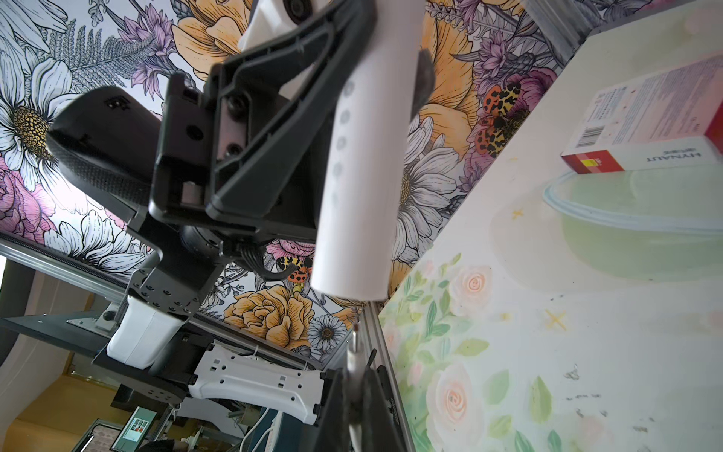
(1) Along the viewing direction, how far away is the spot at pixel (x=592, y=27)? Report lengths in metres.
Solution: 0.501 m
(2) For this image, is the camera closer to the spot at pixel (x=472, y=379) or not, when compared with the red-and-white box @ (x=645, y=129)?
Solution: no
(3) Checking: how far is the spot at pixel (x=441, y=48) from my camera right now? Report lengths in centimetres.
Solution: 51.6 cm
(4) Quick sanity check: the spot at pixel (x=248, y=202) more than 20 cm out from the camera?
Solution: no
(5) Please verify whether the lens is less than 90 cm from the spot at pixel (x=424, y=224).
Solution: yes
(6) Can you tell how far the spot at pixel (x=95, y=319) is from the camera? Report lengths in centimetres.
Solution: 55.3 cm
